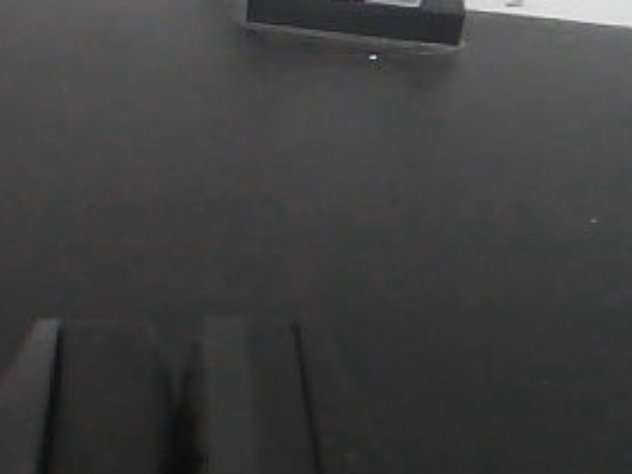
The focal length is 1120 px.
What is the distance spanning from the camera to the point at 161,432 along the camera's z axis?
0.099 metres

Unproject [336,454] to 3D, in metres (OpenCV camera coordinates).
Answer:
(0.002, 0.018, 0.098)

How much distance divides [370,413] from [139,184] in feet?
0.580

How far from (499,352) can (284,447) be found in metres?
0.371

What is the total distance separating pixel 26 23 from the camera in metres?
0.685

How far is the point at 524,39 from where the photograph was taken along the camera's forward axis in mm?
809

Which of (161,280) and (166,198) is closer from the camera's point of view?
(161,280)

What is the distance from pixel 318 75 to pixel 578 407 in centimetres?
30.9

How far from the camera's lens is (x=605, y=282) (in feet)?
1.719

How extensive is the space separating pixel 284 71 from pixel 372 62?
6.7 cm

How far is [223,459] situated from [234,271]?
38.1 centimetres

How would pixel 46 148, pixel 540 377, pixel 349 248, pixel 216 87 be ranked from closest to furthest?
pixel 540 377, pixel 349 248, pixel 46 148, pixel 216 87

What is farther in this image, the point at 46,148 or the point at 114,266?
the point at 46,148

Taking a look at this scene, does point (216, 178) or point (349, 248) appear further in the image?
point (216, 178)

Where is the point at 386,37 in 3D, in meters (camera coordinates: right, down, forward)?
(0.048, -0.135, 0.760)

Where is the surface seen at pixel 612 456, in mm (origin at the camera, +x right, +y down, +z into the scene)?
(101, 75, 416)

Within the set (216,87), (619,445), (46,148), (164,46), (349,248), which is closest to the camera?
(619,445)

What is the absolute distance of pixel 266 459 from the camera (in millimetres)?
95

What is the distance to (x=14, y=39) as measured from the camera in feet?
2.164

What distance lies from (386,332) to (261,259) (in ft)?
0.214

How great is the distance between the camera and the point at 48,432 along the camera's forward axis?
3.80 inches

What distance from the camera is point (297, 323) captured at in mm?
451

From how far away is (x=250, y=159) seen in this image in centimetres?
56.9
